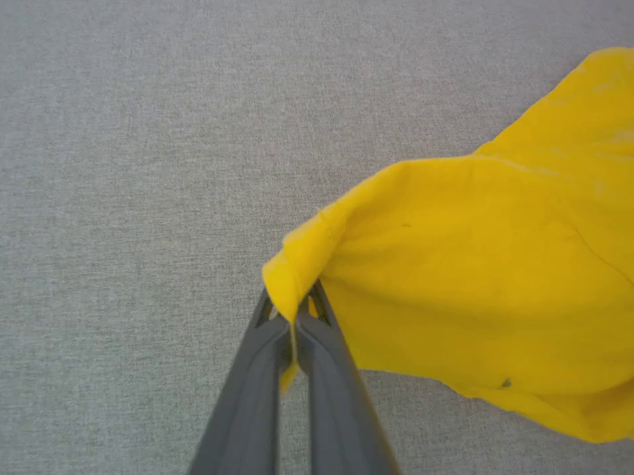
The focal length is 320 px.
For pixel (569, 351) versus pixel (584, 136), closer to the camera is pixel (569, 351).
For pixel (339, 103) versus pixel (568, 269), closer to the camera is pixel (568, 269).
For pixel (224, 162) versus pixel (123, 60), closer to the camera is pixel (224, 162).
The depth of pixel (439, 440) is 6 inches.
